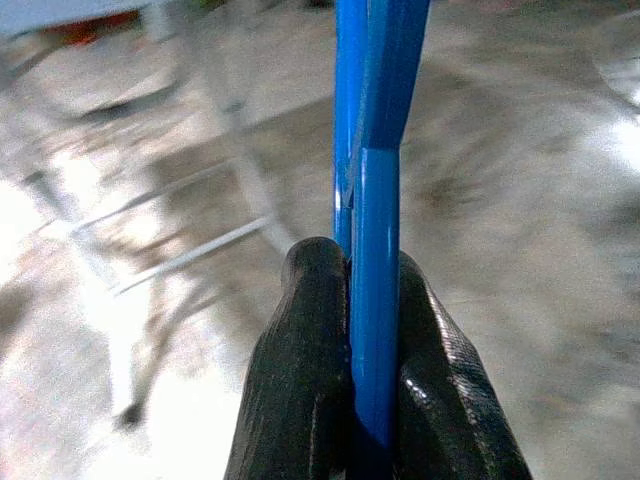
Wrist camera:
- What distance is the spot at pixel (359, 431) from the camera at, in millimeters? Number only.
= 59
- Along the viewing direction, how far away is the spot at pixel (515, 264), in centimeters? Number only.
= 91.4
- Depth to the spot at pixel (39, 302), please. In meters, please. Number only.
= 0.908
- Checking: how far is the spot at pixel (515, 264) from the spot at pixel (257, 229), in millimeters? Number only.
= 607
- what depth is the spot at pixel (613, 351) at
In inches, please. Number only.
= 32.2
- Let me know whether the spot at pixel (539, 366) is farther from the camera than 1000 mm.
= No.
